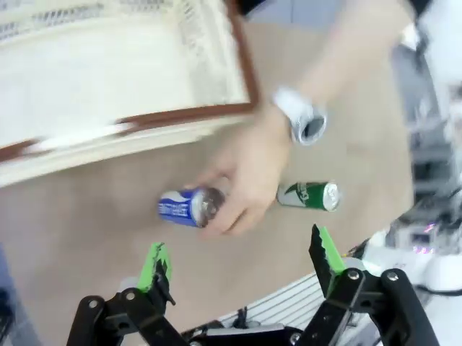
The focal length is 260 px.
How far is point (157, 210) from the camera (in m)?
0.431
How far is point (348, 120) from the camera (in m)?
0.665
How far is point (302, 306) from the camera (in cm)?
74.9
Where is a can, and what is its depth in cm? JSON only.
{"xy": [321, 196], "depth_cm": 43.2}
